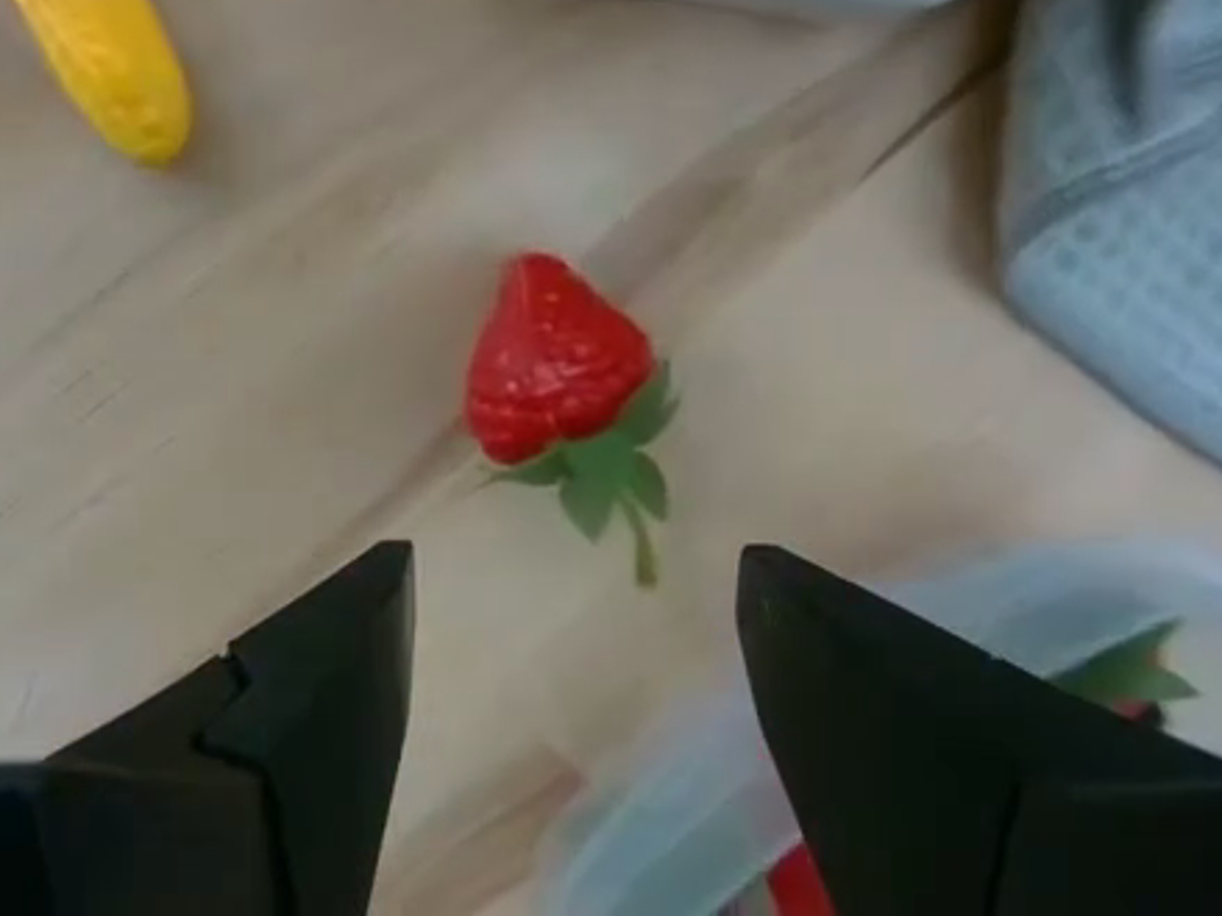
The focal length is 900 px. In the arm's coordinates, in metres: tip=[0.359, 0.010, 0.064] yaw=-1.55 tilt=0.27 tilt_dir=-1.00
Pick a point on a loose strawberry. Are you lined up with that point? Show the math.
Loose strawberry: at (555, 357)
Going straight down, the gripper lands at: (475, 460)
Error right in the image: about 0.006 m
Error up in the image: about 0.023 m
Image right, in the arm's axes = (cos(yaw), sin(yaw)) = (cos(-1.55), sin(-1.55)) = (0.021, -1.000)
Image up, in the arm's axes = (-sin(yaw), cos(yaw)) = (1.000, 0.021)
Move = error right * image right + error up * image up = 0.006 * (0.021, -1.000) + 0.023 * (1.000, 0.021) = (0.023, -0.006) m
Target = tip + move = (0.359, 0.010) + (0.023, -0.006) = (0.382, 0.004) m
Distance to move = sqrt(0.023^2 + (-0.006)^2) = 0.024 m
Lined up (within 0.02 m)? 0.024 >= 0.02, so no
